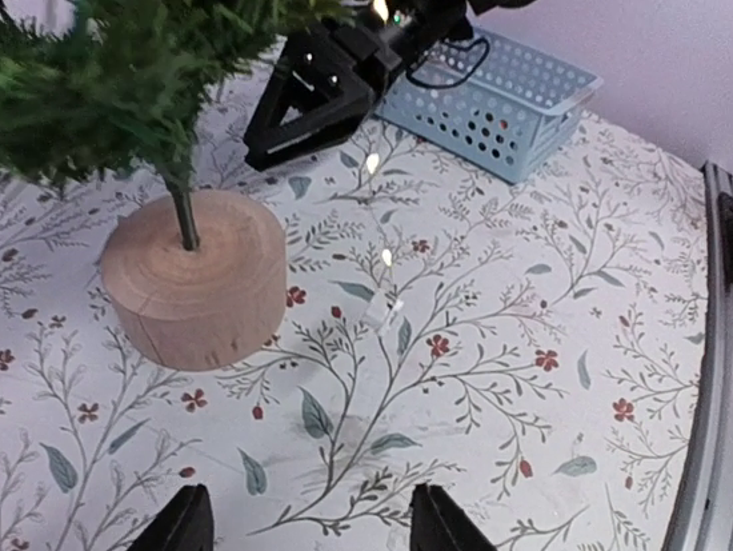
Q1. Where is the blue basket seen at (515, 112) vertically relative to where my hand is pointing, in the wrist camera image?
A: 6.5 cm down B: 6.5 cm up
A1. B

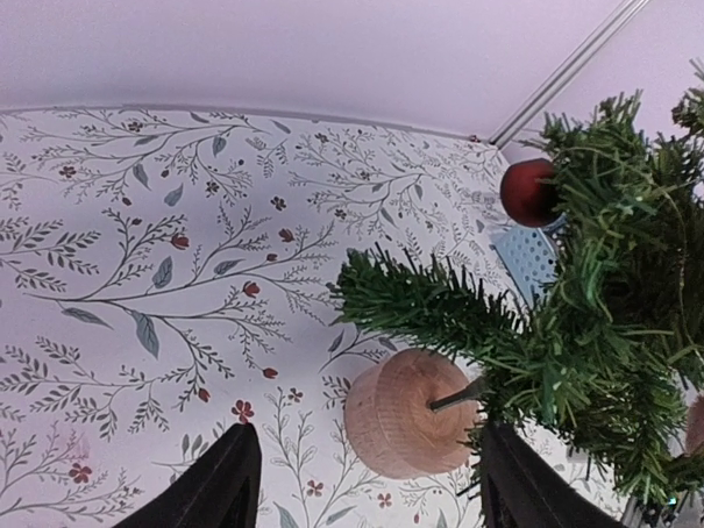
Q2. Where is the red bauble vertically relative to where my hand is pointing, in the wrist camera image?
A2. 0.9 cm up

